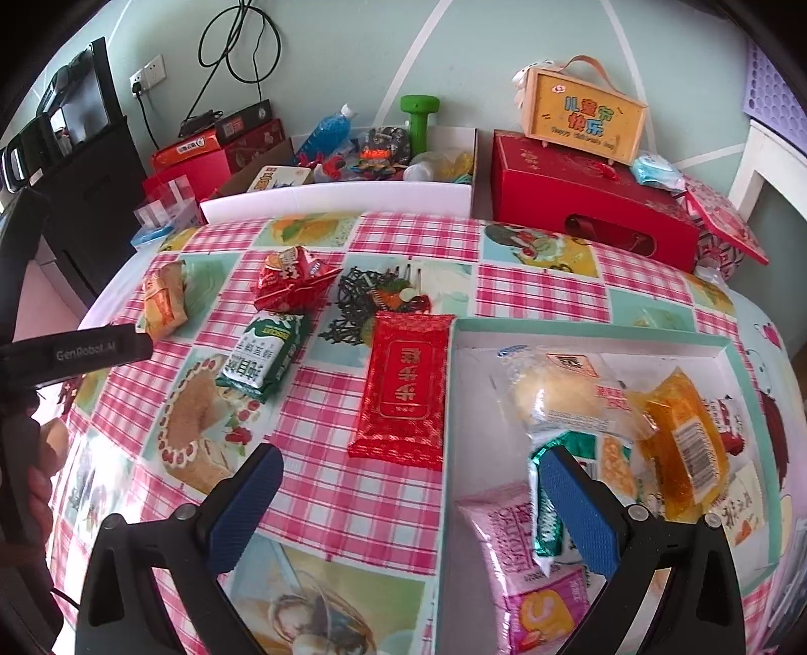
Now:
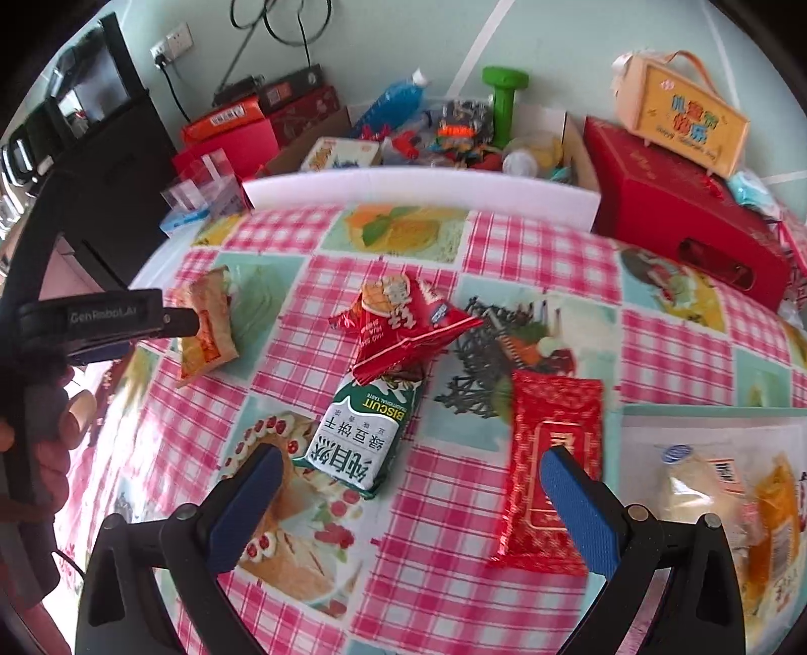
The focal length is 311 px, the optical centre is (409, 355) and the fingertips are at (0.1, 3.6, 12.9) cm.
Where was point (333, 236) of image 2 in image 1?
[262, 237]
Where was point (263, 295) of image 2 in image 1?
[209, 281]
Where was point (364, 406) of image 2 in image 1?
[263, 332]
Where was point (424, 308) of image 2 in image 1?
[306, 266]
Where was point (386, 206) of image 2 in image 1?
[304, 214]
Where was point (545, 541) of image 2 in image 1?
[393, 427]
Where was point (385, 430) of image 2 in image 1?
[274, 345]
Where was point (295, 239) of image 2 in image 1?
[235, 241]
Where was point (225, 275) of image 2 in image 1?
[183, 268]
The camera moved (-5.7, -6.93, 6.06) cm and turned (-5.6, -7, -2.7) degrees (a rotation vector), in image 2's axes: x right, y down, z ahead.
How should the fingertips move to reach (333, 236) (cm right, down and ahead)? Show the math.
Match in image 1: (262, 237)
Lens distortion: too large to triangulate
Estimated depth ≈ 25.1 cm
Right of the camera ≈ -6.6 cm
Down from the camera ≈ -10.3 cm
Offset = (right, down, depth) − fingertips = (-6.6, -10.3, 25.1) − (0.1, 3.6, 12.9) = (-6.7, -13.9, 12.2) cm
If I closed now, would that point be between the fingertips? no
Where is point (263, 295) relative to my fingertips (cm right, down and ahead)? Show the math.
Match in image 1: (209, 281)
Lens distortion: too large to triangulate
Estimated depth ≈ 23.9 cm
Right of the camera ≈ -12.3 cm
Down from the camera ≈ -5.1 cm
Offset = (right, down, depth) − fingertips = (-12.3, -5.1, 23.9) − (0.1, 3.6, 12.9) = (-12.4, -8.7, 11.0) cm
If I closed now, would that point be between the fingertips? no
